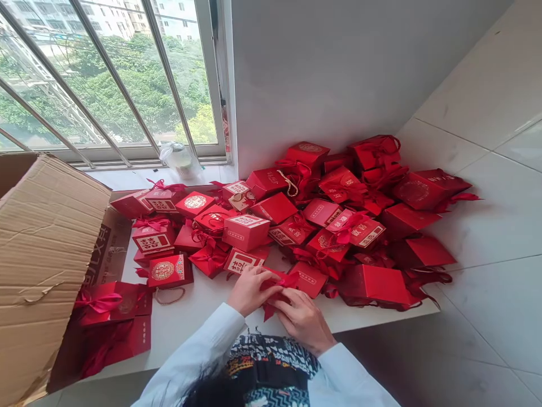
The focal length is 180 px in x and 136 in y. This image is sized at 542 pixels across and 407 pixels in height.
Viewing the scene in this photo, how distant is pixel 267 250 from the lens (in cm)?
52.1

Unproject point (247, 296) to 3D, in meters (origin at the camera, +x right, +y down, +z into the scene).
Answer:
(-0.043, 0.220, 0.315)

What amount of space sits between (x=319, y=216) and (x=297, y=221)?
2.78 inches

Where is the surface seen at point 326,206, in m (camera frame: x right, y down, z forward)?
(0.163, 0.011, 0.549)

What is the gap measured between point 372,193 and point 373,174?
70mm

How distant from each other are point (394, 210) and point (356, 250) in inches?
8.05

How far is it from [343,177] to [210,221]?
39.5 cm

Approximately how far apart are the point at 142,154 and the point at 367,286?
2.969 feet

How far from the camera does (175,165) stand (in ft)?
1.848

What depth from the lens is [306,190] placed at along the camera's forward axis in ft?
1.864

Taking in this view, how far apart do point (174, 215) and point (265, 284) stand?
0.437 m

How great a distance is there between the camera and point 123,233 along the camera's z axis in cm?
58.6

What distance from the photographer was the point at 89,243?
14.14 inches

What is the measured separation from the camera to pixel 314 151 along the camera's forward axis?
0.502 meters

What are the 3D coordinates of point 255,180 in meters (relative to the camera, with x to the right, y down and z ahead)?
(-0.046, -0.090, 0.520)

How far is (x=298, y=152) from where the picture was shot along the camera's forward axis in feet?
1.628

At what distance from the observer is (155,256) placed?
524 mm

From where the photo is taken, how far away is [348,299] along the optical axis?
0.525m
